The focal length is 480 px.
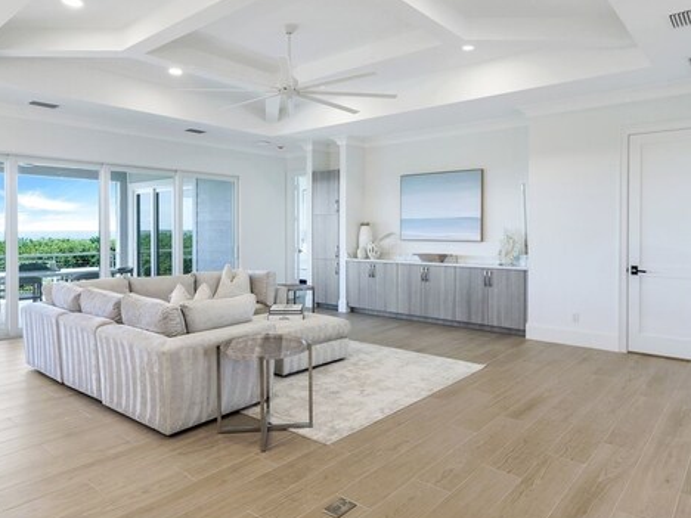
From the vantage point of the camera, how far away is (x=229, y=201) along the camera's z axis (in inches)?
340

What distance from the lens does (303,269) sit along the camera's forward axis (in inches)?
373

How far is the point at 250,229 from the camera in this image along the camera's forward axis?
8.83 meters

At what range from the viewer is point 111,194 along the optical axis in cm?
698

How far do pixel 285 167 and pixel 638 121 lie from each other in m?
6.16

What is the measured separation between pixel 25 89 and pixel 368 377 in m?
4.73

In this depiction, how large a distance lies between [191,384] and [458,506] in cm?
188

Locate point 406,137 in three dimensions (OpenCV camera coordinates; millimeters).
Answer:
(1005, -1992, 7750)

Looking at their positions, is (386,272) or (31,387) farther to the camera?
(386,272)

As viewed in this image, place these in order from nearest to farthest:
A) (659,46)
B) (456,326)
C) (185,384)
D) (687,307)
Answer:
1. (185,384)
2. (659,46)
3. (687,307)
4. (456,326)

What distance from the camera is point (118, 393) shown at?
11.7 ft

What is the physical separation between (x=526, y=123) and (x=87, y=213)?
20.6 ft

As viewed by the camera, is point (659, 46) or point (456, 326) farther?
point (456, 326)

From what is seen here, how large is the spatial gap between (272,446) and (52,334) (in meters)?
2.51

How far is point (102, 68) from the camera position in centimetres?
559

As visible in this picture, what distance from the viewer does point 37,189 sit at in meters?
6.34

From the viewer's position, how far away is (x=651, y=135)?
516 centimetres

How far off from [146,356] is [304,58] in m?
3.68

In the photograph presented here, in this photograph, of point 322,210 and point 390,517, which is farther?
point 322,210

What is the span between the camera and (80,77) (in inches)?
215

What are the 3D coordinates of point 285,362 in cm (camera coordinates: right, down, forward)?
(-57, 97, 457)

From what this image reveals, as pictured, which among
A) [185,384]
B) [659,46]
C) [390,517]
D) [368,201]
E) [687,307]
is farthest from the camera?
[368,201]

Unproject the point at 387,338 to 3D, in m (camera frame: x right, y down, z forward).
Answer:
(0.54, 1.01, 6.16)
